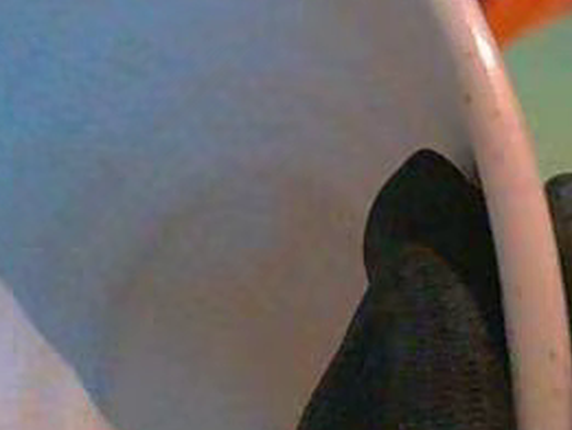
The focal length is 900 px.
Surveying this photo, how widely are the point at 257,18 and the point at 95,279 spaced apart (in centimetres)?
6.2

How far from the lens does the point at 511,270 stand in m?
0.065

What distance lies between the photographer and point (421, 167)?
3.34 inches

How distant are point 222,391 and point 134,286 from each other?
0.026 meters

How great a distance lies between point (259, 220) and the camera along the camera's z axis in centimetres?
14.3

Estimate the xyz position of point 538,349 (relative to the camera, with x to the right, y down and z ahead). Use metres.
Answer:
(0.018, 0.010, 0.063)

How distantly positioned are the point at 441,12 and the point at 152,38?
81mm

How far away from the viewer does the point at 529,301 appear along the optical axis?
0.209 feet

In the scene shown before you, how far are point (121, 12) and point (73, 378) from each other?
0.213 feet

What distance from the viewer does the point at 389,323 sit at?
6.7 centimetres

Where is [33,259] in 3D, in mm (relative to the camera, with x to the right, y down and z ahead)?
(-44, 8, 169)

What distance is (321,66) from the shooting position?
0.122 m

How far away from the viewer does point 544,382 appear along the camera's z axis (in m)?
0.062

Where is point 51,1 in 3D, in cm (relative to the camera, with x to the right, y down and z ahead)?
(-3.7, -3.4, 14.5)

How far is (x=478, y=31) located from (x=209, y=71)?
7.5 centimetres

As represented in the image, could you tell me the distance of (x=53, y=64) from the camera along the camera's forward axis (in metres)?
0.154

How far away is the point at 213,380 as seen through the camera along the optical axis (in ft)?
0.483
